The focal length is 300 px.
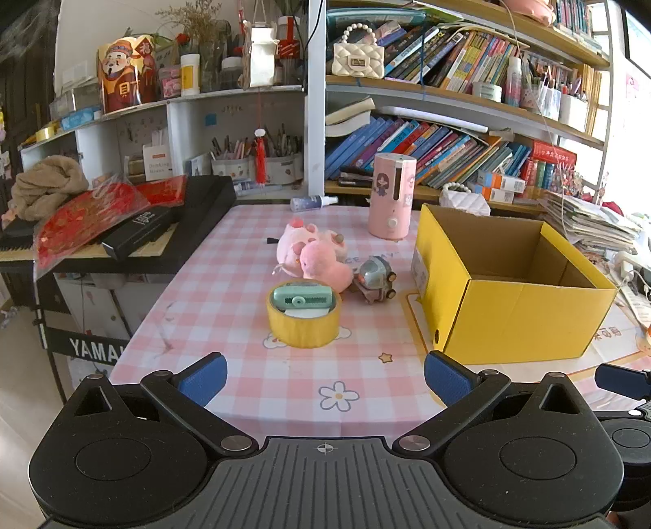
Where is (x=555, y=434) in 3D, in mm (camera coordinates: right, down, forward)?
(56, 37, 51)

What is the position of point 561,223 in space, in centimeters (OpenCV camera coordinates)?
(62.7, -15.4, 62.5)

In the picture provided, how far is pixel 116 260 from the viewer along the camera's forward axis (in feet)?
1.621

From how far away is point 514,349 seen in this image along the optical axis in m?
0.306

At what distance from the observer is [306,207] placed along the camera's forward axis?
0.714 metres

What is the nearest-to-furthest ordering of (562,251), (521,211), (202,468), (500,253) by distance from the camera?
1. (202,468)
2. (562,251)
3. (500,253)
4. (521,211)

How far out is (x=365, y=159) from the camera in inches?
30.67

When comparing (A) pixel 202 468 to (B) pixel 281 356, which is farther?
(B) pixel 281 356

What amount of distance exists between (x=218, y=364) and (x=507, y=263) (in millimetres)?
515

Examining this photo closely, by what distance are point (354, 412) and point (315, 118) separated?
2.076 feet

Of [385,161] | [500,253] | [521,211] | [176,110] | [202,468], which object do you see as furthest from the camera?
[521,211]

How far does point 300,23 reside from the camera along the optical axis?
1.945 feet

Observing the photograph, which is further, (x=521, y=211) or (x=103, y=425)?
(x=521, y=211)

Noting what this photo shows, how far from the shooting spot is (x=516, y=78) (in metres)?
0.582

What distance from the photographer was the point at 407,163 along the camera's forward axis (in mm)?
520

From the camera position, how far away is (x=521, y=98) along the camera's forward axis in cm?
61.4

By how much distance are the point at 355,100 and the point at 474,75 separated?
365mm

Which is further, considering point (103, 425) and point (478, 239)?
point (478, 239)

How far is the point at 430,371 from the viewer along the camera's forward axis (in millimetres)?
124

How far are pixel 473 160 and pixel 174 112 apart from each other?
874mm

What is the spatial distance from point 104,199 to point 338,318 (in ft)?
2.403

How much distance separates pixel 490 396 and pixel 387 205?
1.719ft

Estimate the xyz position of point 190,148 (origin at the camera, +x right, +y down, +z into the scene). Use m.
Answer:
(-0.434, -0.421, 0.833)
